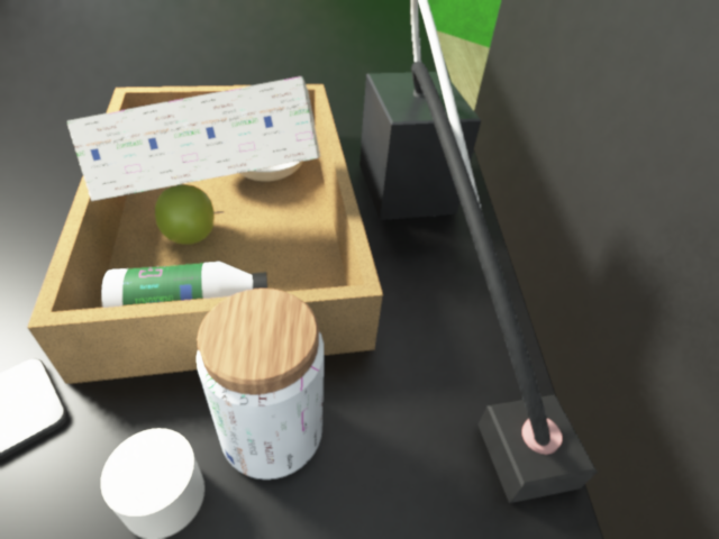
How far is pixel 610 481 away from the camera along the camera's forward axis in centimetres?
72.9

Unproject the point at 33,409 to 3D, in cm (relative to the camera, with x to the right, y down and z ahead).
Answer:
(-25.1, 10.7, 37.3)

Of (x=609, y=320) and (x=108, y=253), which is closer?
(x=108, y=253)

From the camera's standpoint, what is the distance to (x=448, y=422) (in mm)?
396

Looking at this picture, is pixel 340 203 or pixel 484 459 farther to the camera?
pixel 340 203

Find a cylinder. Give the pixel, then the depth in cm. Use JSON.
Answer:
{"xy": [154, 483], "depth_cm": 30.5}

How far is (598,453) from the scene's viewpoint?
30.12 inches

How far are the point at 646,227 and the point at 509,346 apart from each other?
498 millimetres

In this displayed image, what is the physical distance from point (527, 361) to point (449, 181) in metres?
0.31

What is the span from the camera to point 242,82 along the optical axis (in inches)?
31.71

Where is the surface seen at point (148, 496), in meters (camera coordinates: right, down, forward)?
(-0.130, 0.140, 0.299)

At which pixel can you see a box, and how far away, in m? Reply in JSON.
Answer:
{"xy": [196, 138], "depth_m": 0.425}

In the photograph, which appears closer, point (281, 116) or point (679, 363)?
point (281, 116)

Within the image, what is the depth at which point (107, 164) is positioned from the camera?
1.400 ft

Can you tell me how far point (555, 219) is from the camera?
3.098 feet

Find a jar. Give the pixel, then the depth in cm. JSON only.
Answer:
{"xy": [263, 380], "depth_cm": 26.6}

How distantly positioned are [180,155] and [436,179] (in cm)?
27.1

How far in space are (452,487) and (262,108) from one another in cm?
34.4

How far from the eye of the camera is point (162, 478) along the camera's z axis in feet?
1.01

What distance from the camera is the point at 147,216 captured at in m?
0.55
